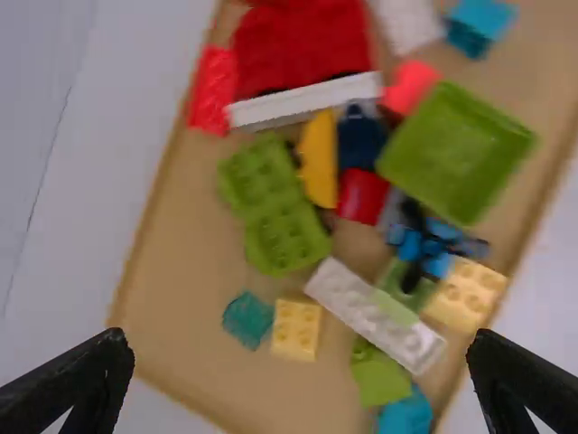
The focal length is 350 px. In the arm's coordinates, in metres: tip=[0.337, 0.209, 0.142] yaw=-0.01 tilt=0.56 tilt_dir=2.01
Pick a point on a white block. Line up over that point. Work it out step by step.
White block: pixel (376, 315)
Going straight down, the gripper lands at: (357, 278)
Gap right in the image ~ 0.012 m
Gap up in the image ~ -0.025 m
Image right, in the arm's axes = (cos(yaw), sin(yaw)) = (cos(-0.01), sin(-0.01)) = (1.000, -0.010)
Image up, in the arm's axes = (-sin(yaw), cos(yaw)) = (0.010, 1.000)
Move = gap right * image right + gap up * image up = 0.012 * (1.000, -0.010) + (-0.025) * (0.010, 1.000) = (0.012, -0.025) m
Target = tip + move = (0.337, 0.209) + (0.012, -0.025) = (0.349, 0.184) m
Distance to move = sqrt(0.012**2 + (-0.025)**2) = 0.028 m
Lined up already (within 0.02 m)? 0.028 >= 0.02, so no
